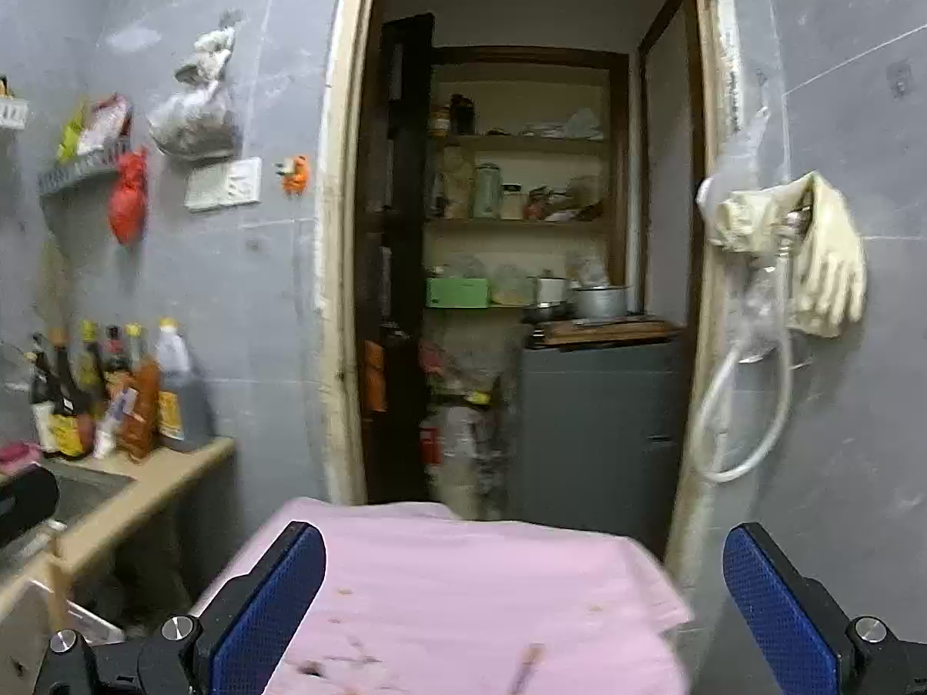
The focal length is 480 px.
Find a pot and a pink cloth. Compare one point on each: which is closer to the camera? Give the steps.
Pot: at (591, 301), depth ≈ 143.2 cm
Pink cloth: at (437, 606), depth ≈ 44.6 cm
Depths: 44.6 < 143.2
Closer: pink cloth
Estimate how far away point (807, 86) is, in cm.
58.6
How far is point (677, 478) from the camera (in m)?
0.971
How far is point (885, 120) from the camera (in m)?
0.424
